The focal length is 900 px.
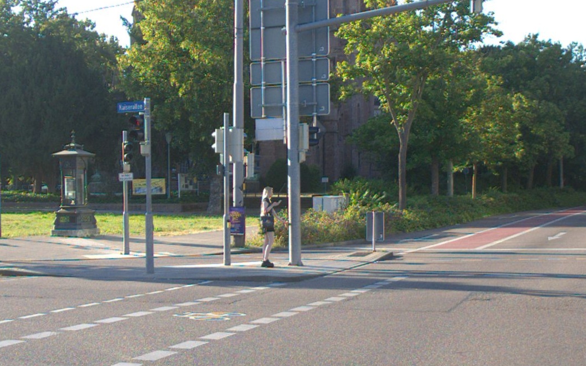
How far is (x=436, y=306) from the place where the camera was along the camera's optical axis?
12.5m

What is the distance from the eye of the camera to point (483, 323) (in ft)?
36.0

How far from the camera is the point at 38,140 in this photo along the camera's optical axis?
61.5 m

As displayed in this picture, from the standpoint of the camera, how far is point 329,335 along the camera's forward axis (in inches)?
387

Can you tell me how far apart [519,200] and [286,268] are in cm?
4904

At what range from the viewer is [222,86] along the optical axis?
173 ft

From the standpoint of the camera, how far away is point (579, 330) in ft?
33.8

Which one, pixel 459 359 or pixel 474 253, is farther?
pixel 474 253

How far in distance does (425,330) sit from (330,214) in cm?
2541

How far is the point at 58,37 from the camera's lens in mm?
67775

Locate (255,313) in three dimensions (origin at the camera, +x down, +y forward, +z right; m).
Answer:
(1.64, 11.81, -0.49)

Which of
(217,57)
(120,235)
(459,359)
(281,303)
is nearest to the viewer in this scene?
(459,359)

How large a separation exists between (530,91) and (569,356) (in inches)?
2541

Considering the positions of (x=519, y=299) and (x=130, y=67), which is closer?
(x=519, y=299)

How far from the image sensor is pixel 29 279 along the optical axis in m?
17.8

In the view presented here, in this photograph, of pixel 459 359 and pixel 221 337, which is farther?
pixel 221 337

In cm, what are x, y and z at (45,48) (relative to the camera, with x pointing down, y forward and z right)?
(-937, 6527, -1799)

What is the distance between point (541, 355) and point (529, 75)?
65610 millimetres

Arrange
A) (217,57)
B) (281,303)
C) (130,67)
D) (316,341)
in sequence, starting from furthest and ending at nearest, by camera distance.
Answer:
(130,67), (217,57), (281,303), (316,341)

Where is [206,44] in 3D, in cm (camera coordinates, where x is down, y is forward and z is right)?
(-776, 5273, -507)

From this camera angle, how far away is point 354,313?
11.9 meters

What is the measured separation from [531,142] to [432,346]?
60205 millimetres

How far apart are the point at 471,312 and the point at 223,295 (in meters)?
4.19
